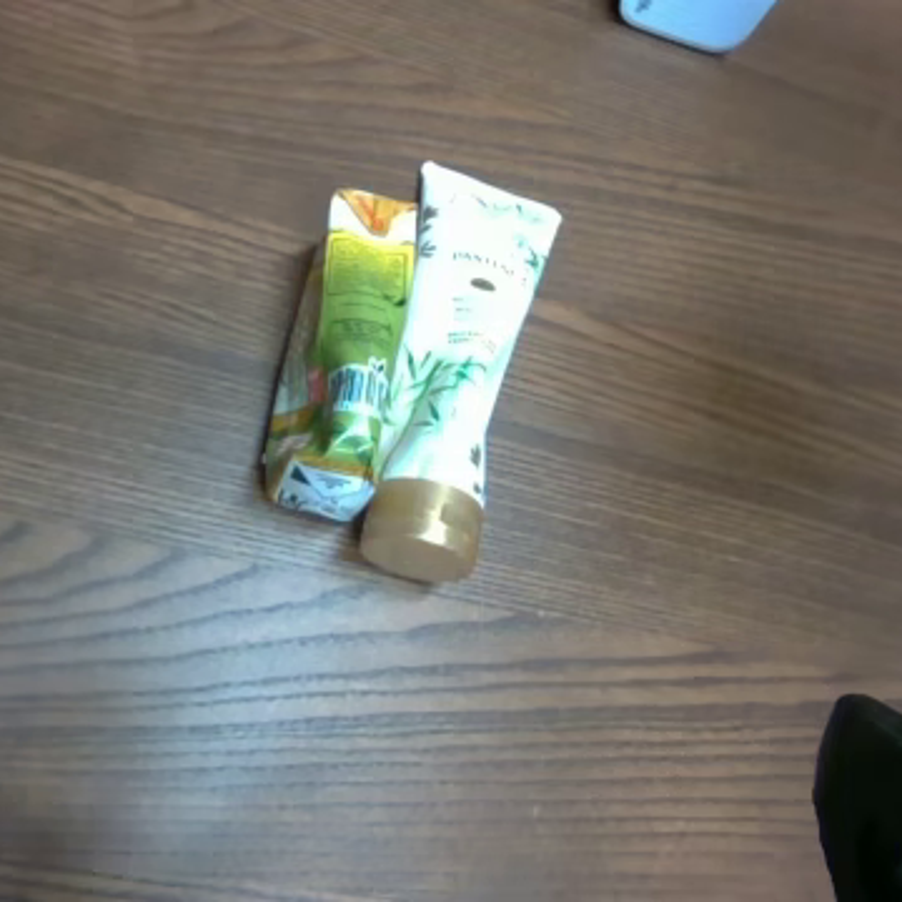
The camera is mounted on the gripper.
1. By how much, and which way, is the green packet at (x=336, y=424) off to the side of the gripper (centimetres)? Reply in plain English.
To be in line with the green packet at (x=336, y=424), the fingertips should slide 1.5 centimetres to the left.
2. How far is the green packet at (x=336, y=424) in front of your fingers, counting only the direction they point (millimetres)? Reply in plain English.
The approach-axis offset between the TCP and the green packet at (x=336, y=424) is 208 millimetres.
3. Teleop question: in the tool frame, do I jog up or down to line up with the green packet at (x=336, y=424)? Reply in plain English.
In the end effector's frame, pointing straight at the green packet at (x=336, y=424) requires the gripper to move down.
